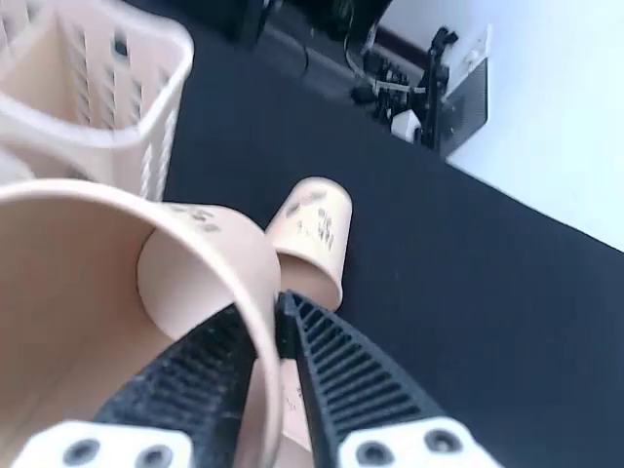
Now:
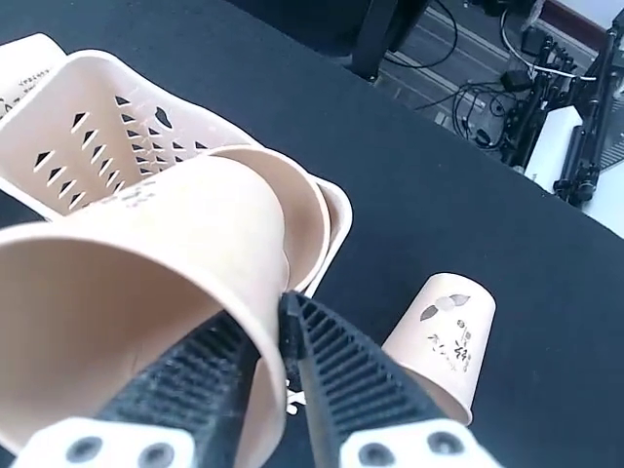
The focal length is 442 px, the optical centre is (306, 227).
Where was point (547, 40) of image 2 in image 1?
[384, 61]
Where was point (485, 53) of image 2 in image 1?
[333, 72]
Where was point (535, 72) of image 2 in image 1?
[378, 87]
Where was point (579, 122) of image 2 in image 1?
[418, 124]
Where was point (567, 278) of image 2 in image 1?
[412, 194]
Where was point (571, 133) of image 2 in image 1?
[414, 134]
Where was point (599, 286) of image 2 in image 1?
[438, 198]
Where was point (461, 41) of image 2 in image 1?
[312, 62]
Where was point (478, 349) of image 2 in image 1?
[339, 231]
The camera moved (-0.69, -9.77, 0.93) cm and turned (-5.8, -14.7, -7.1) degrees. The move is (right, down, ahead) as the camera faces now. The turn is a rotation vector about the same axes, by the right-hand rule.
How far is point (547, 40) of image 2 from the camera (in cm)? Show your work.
Same point in image 1: (384, 61)
Lens distortion: small
Without the rotation = (384, 61) rotated by (5.8, 14.7, 7.1) degrees = (543, 9)
Shift in y = 9 - 40 = -31 px
Pixels from centre = 9 - 227 = -218 px
Depth = (focal length * move down - pixels from centre * move ahead) / shift = (442 * (-9.77) - (-218) * 0.93) / (-31) = (-4318.34 - (-202.74)) / (-31) = -4115.6 / (-31) = 132.8 cm
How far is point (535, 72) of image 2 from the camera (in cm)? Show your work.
Same point in image 1: (378, 87)
Lens distortion: small
Without the rotation = (378, 87) rotated by (5.8, 14.7, 7.1) degrees = (531, 40)
Shift in y = 40 - 72 = -32 px
Pixels from centre = 40 - 227 = -187 px
Depth = (focal length * move down - pixels from centre * move ahead) / shift = (442 * (-9.77) - (-187) * 0.93) / (-32) = (-4318.34 - (-173.91)) / (-32) = -4144.43 / (-32) = 129.5 cm
